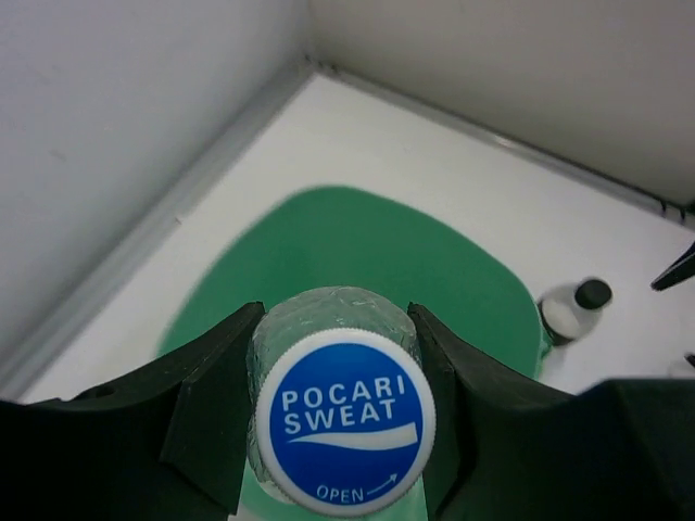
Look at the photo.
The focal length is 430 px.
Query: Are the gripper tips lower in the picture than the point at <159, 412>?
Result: no
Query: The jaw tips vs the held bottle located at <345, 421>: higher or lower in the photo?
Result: higher
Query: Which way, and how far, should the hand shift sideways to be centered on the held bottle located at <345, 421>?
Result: 0.5 centimetres to the right
